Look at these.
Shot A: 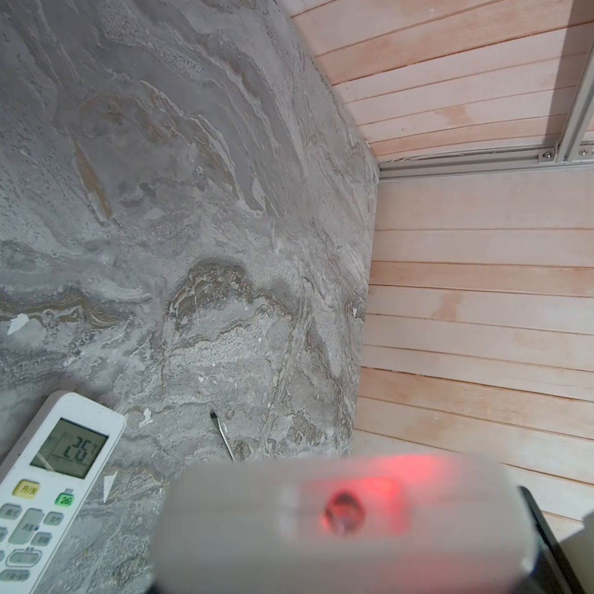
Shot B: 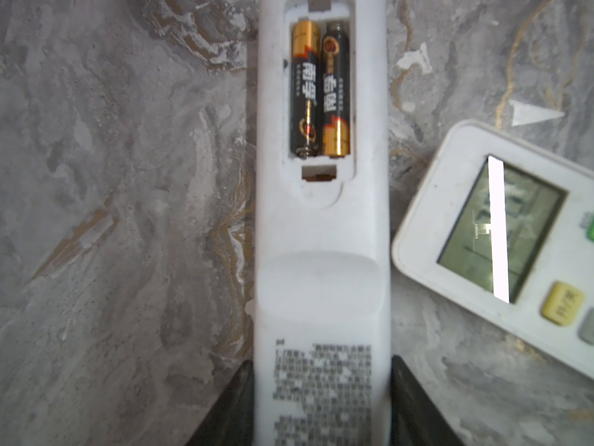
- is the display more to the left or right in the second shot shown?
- Right
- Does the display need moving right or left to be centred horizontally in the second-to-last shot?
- Right
